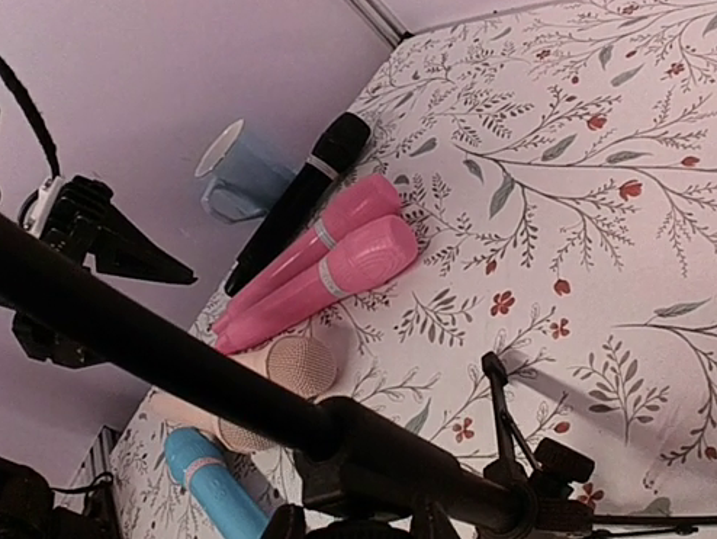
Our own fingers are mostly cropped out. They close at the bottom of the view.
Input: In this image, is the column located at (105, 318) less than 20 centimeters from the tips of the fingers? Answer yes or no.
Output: yes
